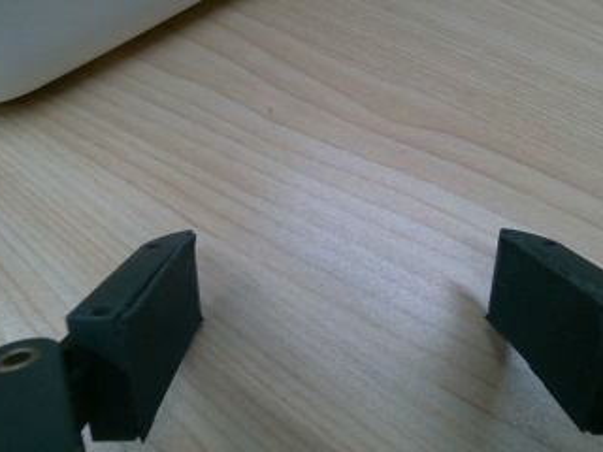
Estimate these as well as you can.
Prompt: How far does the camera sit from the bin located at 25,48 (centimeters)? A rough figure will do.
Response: 12 centimetres

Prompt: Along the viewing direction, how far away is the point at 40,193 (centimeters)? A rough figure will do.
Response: 12 centimetres

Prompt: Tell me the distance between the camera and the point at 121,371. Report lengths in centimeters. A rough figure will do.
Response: 6 centimetres

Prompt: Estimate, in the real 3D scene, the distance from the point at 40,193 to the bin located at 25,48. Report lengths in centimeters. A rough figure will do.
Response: 4 centimetres

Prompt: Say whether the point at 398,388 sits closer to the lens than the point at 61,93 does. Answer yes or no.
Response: yes

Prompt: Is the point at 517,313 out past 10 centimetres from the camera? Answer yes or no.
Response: no

